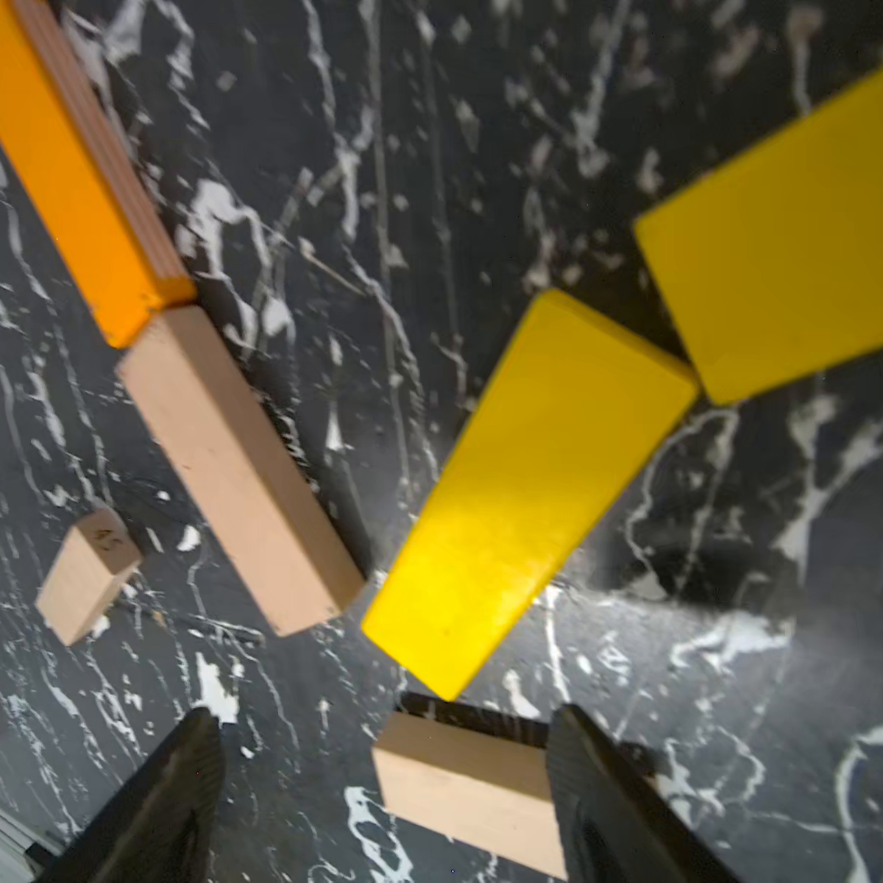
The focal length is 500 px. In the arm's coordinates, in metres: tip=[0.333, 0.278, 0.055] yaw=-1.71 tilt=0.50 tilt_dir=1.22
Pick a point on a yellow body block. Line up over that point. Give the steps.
Yellow body block: pixel (12, 53)
Going straight down, the gripper lands at: (440, 645)
Gap right in the picture: about -0.121 m
Gap up in the picture: about 0.123 m
Picture right, in the arm's axes = (cos(yaw), sin(yaw)) = (cos(-1.71), sin(-1.71)) = (-0.139, -0.990)
Picture up, in the arm's axes = (-sin(yaw), cos(yaw)) = (0.990, -0.139)
Move = gap right * picture right + gap up * picture up = -0.121 * (-0.139, -0.990) + 0.123 * (0.990, -0.139) = (0.139, 0.103) m
Goal = tip + move = (0.333, 0.278) + (0.139, 0.103) = (0.472, 0.381) m
Length of the move = sqrt(0.139^2 + 0.103^2) = 0.173 m
Already lined up (within 0.02 m)? 0.173 >= 0.02, so no
